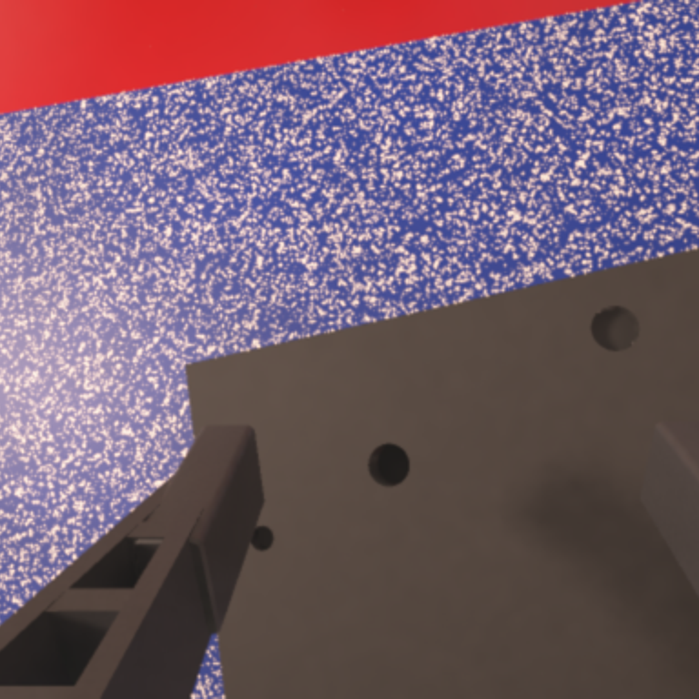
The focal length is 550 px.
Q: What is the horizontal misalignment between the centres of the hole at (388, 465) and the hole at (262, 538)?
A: ~5 centimetres.
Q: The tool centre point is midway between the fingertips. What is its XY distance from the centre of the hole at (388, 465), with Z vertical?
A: ~2 centimetres.
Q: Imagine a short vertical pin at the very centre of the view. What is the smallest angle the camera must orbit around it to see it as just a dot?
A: ~17 deg.
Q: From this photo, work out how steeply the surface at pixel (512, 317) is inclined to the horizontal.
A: ~0 deg.
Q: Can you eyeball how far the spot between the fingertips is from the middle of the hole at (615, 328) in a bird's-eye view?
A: ~6 centimetres.
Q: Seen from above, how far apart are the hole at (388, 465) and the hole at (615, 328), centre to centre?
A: ~8 centimetres.
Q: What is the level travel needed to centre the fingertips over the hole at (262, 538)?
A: ~7 centimetres.
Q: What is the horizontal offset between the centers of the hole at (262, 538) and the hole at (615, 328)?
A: ~13 centimetres.
